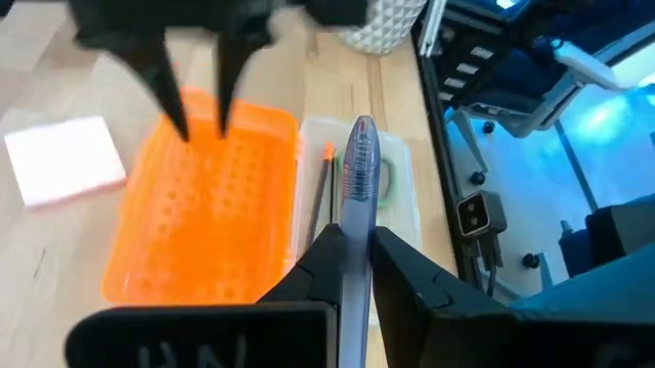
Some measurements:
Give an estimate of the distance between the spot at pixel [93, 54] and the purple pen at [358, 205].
0.410 meters.
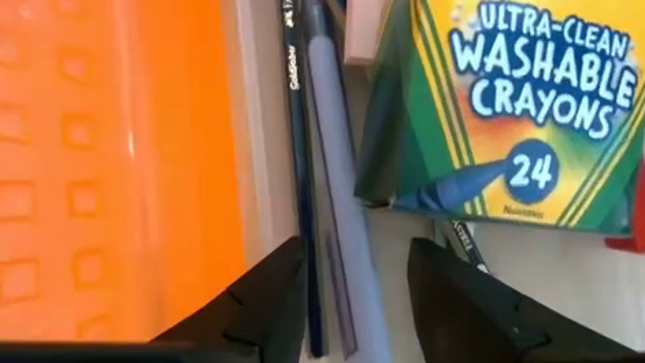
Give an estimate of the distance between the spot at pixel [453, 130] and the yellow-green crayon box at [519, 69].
0.019 meters.
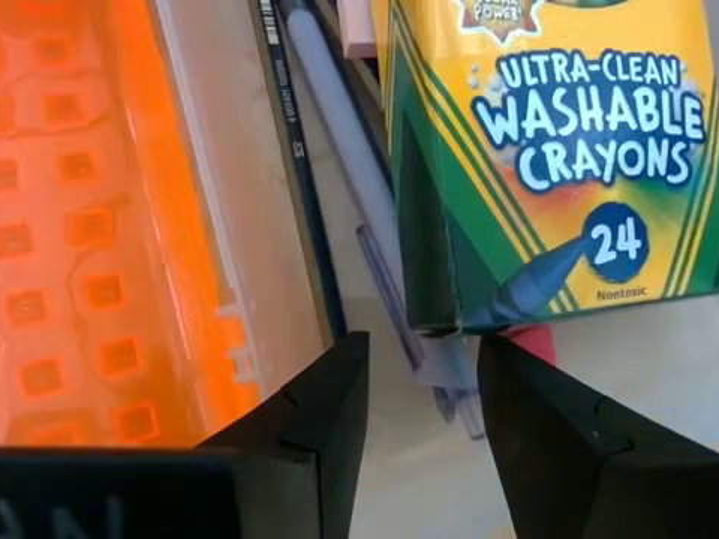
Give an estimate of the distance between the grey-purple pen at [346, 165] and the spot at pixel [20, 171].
0.083 meters.
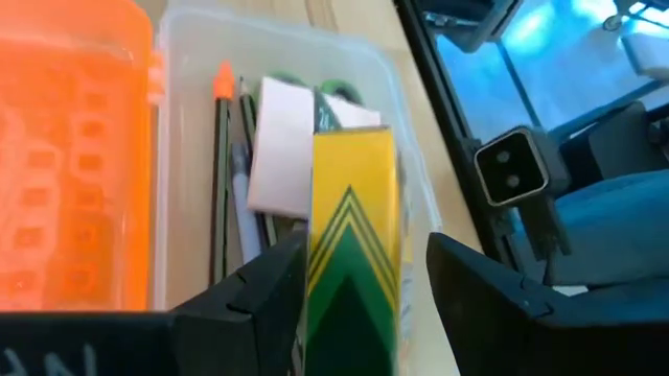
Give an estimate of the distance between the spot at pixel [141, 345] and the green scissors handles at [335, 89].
0.201 meters.
